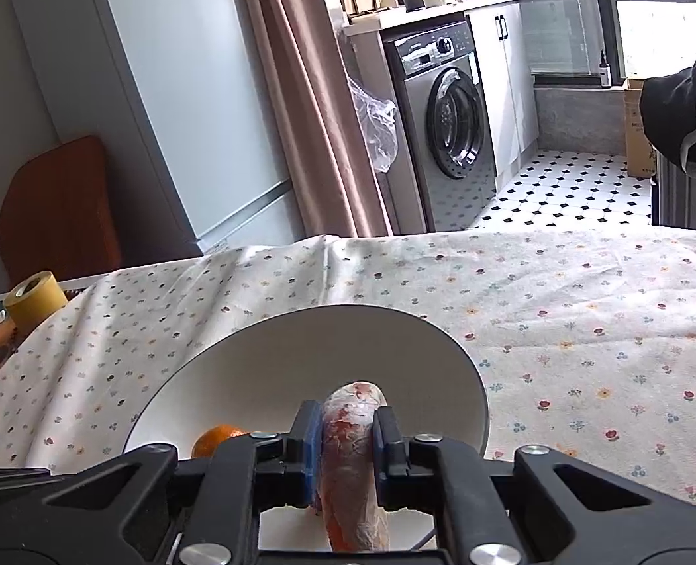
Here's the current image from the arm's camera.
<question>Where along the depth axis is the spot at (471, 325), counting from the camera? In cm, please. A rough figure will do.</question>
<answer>34</answer>
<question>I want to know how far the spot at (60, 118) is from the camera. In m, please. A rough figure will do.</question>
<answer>1.14</answer>
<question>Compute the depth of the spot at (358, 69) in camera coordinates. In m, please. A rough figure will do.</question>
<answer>1.50</answer>
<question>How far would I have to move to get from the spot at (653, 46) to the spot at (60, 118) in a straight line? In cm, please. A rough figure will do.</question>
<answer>264</answer>
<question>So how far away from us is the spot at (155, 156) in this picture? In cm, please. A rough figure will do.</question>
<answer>97</answer>
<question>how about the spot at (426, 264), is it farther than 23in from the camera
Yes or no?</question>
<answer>No</answer>
